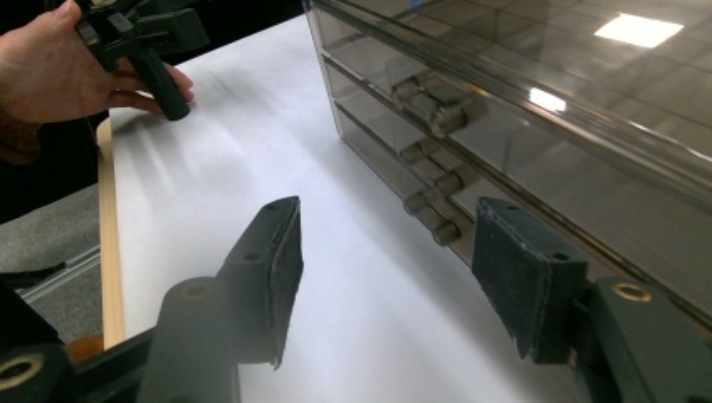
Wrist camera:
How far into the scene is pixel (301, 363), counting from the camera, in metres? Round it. It's roughly 0.17 metres from the lens.
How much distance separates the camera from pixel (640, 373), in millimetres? Pixel (640, 373) sits about 47 millimetres away.
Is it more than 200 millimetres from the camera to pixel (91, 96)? yes
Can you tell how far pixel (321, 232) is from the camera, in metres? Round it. About 0.22 metres from the camera.
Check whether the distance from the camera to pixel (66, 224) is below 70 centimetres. no
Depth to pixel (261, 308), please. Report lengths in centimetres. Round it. 7 centimetres.
